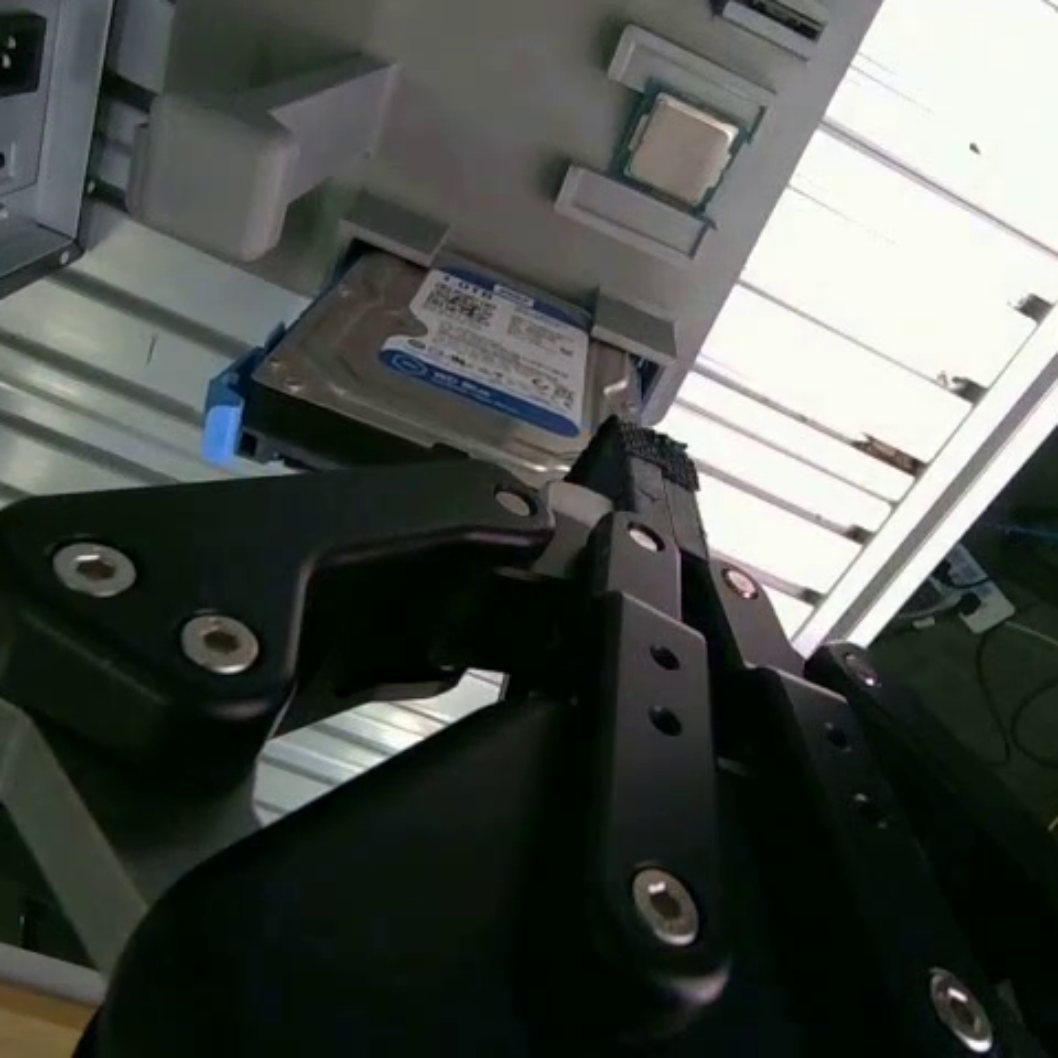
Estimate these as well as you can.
Q1. If I want a cropped picture showing the disk without the small processor chip seen at [675, 144], should I cut from the right or left side?
A1. Right.

Q2. Listing them left to right as the camera sees them, which should I name first, the disk or the small processor chip seen at [675, 144]?
A2. The disk.

Q3. In pixel coordinates with the origin at the top-left and y increasing downward, which has the smaller y value: the disk or the small processor chip seen at [675, 144]?
A3. The small processor chip.

Q4. To drag a selection box from the center of the disk to the center of the small processor chip seen at [675, 144] in top-origin pixel coordinates, would the y displacement be positive or negative?
A4. Negative.

